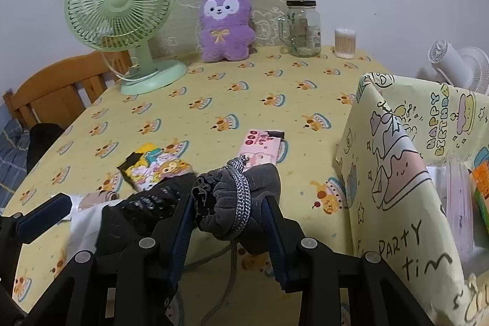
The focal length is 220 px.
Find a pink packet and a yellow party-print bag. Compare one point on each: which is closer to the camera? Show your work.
Pink packet: at (263, 144), depth ~ 22.8 cm
Yellow party-print bag: at (403, 186), depth ~ 6.8 cm
Depths: 6.8 < 22.8
Closer: yellow party-print bag
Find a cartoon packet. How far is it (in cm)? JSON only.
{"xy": [155, 169], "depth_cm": 20.1}
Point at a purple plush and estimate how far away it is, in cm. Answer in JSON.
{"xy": [226, 23], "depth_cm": 45.7}
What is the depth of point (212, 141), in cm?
26.3
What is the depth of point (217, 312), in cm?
11.5
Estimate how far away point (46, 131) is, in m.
0.617
